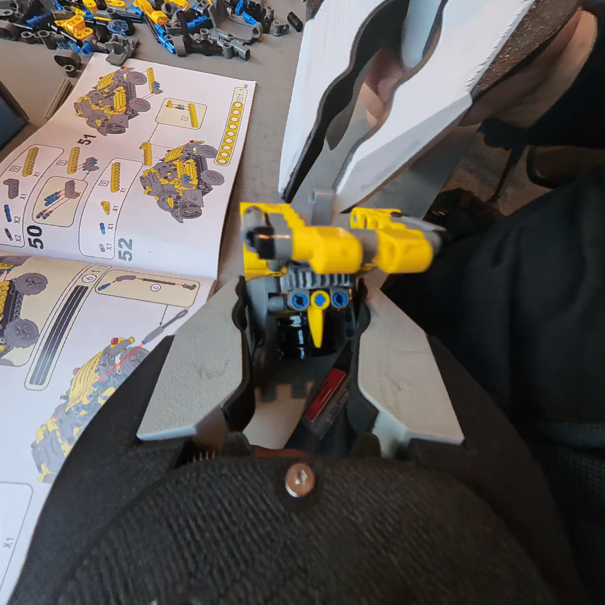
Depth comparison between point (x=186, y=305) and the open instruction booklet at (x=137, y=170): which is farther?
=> The open instruction booklet at (x=137, y=170) lies farther out.
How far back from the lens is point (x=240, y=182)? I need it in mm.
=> Point (x=240, y=182) sits about 181 mm away.
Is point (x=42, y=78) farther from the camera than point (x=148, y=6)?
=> No
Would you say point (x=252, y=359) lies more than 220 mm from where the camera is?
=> No
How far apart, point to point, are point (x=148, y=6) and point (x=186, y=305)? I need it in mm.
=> That's roughly 278 mm.
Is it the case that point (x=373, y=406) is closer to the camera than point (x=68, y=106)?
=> Yes
